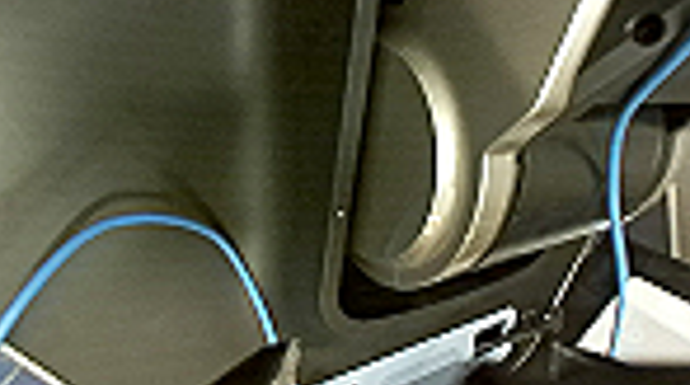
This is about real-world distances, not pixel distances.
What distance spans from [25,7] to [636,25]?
0.200 metres

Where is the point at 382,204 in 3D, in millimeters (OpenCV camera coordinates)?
(17, 5, 192)

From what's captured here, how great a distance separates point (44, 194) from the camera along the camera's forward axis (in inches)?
6.56

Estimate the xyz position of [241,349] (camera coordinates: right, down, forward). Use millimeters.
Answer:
(-59, 91, 240)

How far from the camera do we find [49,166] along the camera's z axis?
0.165 m

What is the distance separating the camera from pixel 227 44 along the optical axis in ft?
0.620

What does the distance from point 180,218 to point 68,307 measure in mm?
64

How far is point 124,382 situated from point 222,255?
0.081 meters

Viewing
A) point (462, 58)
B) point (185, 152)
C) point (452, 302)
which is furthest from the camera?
point (452, 302)

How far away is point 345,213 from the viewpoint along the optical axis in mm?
203

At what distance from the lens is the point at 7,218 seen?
16.1 cm

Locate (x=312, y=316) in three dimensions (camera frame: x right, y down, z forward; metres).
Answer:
(-0.018, 0.070, 0.236)

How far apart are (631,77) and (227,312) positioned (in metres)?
0.207

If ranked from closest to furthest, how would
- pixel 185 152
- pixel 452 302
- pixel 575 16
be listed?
pixel 575 16 < pixel 185 152 < pixel 452 302

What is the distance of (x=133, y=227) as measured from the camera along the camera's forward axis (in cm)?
18.6

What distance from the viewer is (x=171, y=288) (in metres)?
0.204

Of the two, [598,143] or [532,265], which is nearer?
[598,143]

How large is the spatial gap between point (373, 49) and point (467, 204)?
0.077 m

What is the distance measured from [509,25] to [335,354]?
0.222 meters

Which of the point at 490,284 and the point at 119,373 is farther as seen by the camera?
the point at 490,284

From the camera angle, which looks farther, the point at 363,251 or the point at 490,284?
the point at 490,284

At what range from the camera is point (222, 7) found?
184 mm

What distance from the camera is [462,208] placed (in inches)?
6.45
